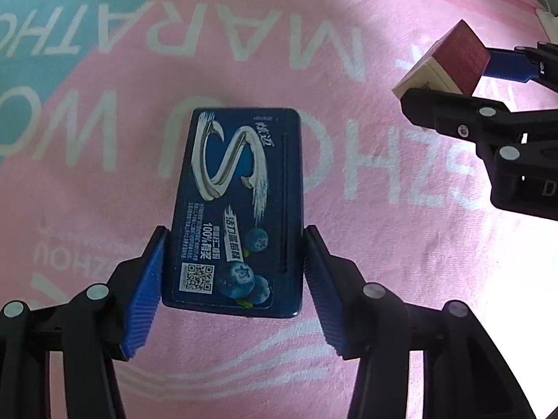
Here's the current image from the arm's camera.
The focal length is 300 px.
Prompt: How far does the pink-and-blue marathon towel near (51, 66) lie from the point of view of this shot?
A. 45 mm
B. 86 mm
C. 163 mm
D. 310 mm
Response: C

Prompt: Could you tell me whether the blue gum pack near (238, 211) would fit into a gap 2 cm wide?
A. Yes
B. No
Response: B

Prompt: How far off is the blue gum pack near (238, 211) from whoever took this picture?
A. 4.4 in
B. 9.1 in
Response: A

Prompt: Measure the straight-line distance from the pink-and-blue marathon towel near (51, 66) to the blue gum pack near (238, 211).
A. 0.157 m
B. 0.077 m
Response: A

